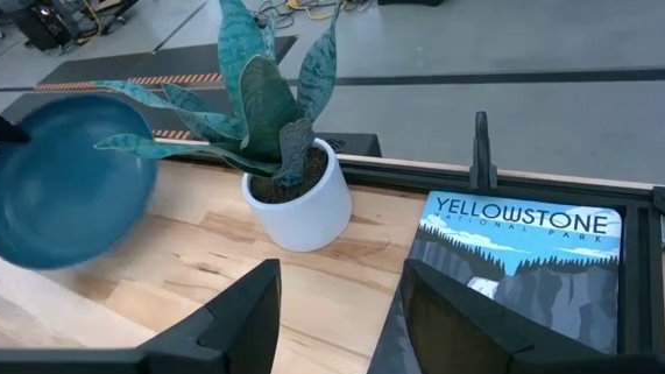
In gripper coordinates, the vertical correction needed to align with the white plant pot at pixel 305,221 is 0.08 meters down.
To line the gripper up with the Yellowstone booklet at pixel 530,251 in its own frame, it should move 0.18 meters to the right and 0.09 meters down.
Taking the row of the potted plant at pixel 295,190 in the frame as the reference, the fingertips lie below it.
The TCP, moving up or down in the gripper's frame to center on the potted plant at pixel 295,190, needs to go 0.05 meters down.
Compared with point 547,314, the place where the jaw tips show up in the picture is higher.
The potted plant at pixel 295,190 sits 0.25 meters from the gripper's fingertips.
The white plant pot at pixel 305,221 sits 0.26 meters from the gripper's fingertips.
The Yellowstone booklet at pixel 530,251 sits 0.28 meters from the gripper's fingertips.
